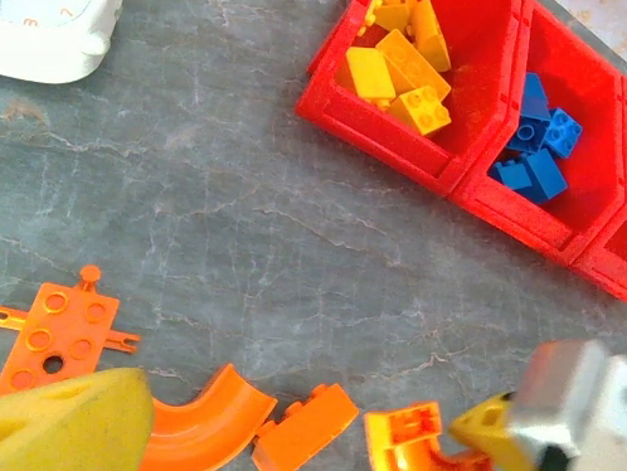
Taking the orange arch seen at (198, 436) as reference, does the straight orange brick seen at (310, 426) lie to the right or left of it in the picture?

Right.

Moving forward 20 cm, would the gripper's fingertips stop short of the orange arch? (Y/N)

N.

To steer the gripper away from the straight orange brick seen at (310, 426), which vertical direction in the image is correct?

Up.

